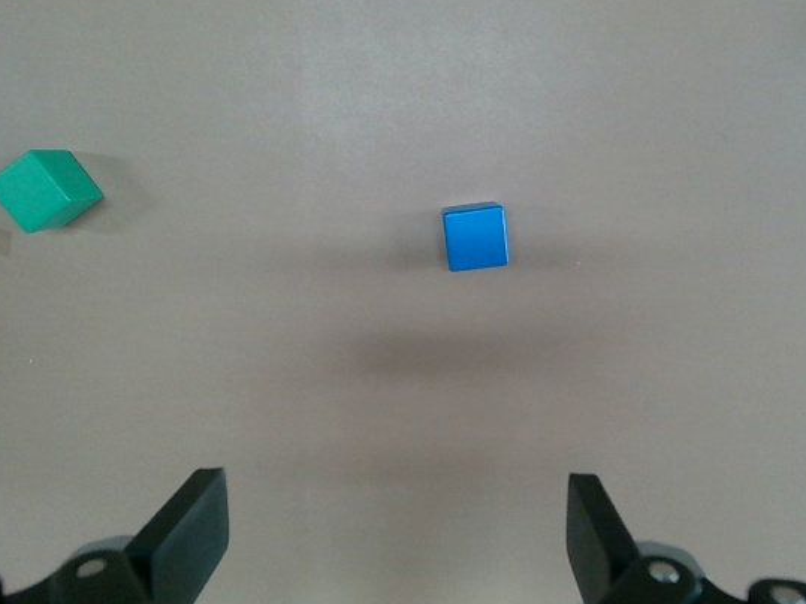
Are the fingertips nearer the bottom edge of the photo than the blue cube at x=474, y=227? Yes.
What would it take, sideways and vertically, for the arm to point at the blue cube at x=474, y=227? Adjust 4.2 centimeters right and 6.1 centimeters up.
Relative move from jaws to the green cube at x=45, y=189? Estimate: 30.1 centimeters left, 9.3 centimeters up and 30.9 centimeters forward.
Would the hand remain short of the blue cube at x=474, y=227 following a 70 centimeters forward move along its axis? no
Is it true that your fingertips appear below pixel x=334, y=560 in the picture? No.
